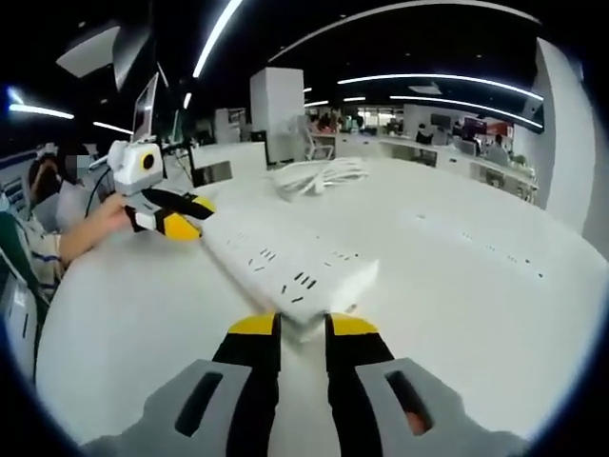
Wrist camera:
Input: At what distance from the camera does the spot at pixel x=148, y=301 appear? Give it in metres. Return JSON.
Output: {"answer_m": 0.154}
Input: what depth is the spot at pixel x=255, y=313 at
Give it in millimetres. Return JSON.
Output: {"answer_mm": 156}
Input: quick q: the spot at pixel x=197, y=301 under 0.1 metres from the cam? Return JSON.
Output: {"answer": false}
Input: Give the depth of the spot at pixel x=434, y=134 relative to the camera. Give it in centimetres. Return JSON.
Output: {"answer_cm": 242.3}
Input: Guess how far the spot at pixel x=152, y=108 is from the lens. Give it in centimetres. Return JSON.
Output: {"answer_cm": 44.3}
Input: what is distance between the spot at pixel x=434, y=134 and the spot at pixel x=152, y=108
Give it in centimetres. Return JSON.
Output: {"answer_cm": 343.4}
